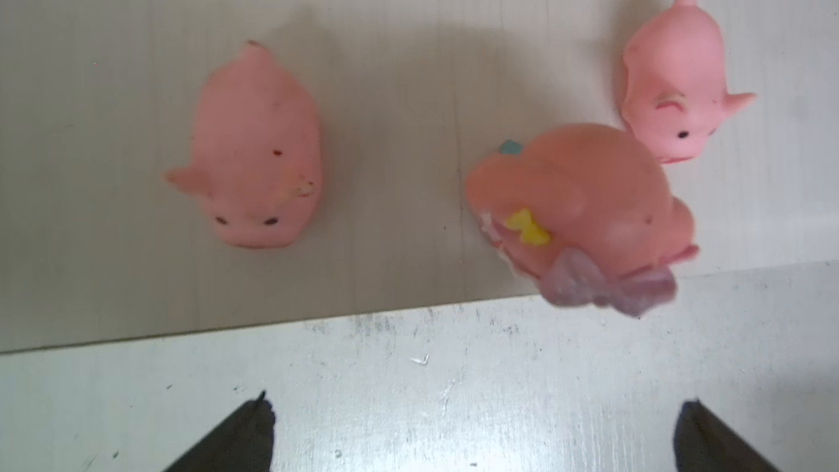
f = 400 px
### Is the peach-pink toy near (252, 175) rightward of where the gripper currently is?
no

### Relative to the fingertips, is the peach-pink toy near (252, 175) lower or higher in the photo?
higher

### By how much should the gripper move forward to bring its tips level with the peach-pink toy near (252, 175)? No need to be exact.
0.03 meters

